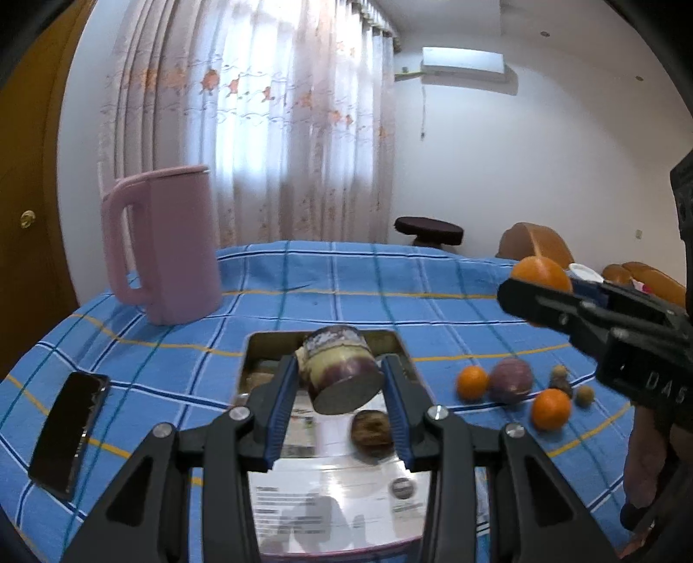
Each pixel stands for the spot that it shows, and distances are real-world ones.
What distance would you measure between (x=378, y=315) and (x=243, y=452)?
0.32 m

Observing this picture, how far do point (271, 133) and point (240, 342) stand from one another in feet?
3.96

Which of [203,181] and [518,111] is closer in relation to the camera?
[203,181]

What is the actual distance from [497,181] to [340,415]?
8.561ft

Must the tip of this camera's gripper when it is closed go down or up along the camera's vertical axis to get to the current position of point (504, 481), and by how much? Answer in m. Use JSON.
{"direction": "down", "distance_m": 0.016}

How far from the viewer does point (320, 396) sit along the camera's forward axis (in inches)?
3.85

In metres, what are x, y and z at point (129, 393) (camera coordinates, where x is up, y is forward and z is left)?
(-0.101, 0.196, 0.217)

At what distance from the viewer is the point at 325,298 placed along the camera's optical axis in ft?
1.35

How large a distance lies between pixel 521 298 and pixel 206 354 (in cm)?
29.7

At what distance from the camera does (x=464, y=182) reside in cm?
216.7

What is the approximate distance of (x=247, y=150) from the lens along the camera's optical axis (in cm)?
105.0

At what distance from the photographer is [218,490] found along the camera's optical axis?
4.5cm

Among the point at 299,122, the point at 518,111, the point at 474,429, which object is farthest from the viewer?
the point at 518,111

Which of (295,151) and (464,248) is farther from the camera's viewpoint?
(464,248)

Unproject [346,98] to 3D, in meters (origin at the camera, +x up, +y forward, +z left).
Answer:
(1.386, 1.479, -0.051)

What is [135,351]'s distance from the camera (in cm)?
25.5

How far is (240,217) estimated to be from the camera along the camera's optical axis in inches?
45.98

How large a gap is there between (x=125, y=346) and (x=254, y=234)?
1.05 metres

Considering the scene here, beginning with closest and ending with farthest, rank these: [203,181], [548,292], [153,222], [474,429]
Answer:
[474,429] < [548,292] < [153,222] < [203,181]

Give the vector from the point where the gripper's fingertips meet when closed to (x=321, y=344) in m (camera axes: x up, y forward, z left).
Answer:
(0.015, -0.022, 0.007)

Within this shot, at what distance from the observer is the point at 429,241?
80.77 inches

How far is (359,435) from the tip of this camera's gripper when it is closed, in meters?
0.09

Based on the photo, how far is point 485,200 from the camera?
83.76 inches

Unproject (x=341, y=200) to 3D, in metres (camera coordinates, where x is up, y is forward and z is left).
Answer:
(0.675, 1.789, -0.015)

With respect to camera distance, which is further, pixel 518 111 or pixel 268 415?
pixel 518 111

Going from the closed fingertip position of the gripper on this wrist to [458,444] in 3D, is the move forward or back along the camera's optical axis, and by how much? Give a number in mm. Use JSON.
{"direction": "back", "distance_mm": 69}

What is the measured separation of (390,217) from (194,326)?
252.2cm
